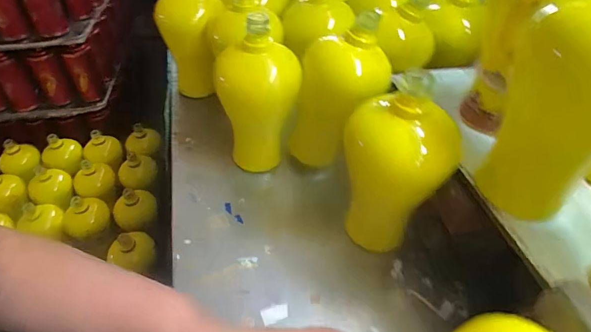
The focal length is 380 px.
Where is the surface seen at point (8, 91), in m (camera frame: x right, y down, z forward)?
(-0.839, -0.217, 1.021)

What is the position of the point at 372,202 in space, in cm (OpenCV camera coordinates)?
(7.9, 3.8, 41.4)

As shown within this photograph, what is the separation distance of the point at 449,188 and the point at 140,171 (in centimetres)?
84.5

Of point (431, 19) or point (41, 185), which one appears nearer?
point (431, 19)

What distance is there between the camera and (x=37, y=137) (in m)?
1.140

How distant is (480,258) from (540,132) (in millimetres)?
163

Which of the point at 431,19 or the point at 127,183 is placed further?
the point at 127,183

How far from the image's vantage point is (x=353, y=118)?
1.276 ft

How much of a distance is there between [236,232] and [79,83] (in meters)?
0.964

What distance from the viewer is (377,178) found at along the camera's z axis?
395 millimetres

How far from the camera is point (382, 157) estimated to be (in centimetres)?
37.8

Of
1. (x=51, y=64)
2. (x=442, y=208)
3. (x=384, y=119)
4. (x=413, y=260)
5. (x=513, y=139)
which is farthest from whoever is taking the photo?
(x=51, y=64)

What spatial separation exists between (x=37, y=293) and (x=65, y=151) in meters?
0.927

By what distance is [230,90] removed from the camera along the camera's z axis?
0.453m

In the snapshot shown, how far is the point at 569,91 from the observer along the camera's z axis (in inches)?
11.19

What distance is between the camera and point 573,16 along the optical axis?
10.26 inches

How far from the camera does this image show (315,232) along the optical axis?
1.840 feet

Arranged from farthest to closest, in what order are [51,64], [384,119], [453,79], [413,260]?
1. [51,64]
2. [453,79]
3. [413,260]
4. [384,119]

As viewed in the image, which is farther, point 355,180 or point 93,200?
point 93,200

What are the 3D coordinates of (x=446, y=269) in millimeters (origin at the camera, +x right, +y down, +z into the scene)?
(159, 110, 435)

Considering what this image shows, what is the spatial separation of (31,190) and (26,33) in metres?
0.419

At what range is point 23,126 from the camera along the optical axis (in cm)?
110.9

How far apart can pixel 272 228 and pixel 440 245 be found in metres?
0.231
